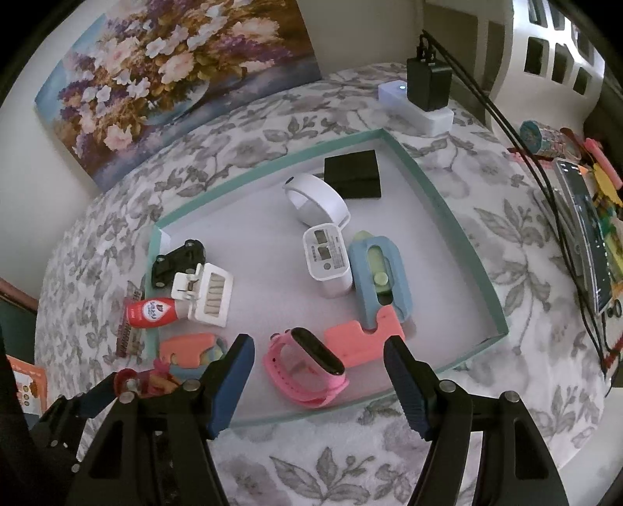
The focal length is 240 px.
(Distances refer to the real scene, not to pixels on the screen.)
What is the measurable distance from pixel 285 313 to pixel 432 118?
0.276 meters

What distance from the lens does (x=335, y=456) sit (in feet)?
0.479

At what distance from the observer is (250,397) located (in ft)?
0.579

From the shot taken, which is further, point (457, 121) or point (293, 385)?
point (457, 121)

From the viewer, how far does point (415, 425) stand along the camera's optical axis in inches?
2.59

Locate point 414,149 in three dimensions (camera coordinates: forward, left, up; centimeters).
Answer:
(23.6, -11.5, 14.6)

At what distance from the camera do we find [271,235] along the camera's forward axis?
22.7 cm

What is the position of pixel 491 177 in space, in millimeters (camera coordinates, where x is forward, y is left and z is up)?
(202, -199, 110)

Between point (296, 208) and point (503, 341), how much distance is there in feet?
0.745

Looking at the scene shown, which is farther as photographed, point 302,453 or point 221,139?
point 221,139

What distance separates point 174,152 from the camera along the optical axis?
0.362 meters

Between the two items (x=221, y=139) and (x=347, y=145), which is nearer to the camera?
(x=347, y=145)

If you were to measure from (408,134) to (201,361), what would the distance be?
1.096ft

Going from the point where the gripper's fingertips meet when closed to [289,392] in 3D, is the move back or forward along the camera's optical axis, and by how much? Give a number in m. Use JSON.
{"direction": "forward", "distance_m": 0.031}

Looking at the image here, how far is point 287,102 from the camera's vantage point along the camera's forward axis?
33.0 centimetres

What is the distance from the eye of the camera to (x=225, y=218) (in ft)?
0.821

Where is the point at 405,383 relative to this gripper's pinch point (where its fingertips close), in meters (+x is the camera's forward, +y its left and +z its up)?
(-0.049, -0.033, -0.005)

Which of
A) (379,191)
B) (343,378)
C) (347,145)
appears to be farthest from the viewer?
(347,145)

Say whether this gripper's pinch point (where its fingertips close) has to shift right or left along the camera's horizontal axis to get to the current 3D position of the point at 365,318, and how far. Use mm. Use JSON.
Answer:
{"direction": "right", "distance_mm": 34}

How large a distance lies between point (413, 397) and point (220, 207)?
0.265m

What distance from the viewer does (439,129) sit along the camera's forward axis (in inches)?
9.18

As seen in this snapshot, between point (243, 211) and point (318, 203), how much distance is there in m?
0.106

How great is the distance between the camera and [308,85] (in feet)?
1.136

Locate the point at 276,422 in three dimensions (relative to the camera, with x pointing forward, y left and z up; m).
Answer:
(0.164, 0.031, -0.119)

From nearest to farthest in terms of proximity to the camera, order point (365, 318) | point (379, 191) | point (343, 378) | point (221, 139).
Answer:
1. point (343, 378)
2. point (365, 318)
3. point (379, 191)
4. point (221, 139)

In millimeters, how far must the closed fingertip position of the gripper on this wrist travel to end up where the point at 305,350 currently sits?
22

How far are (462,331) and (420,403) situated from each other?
0.124m
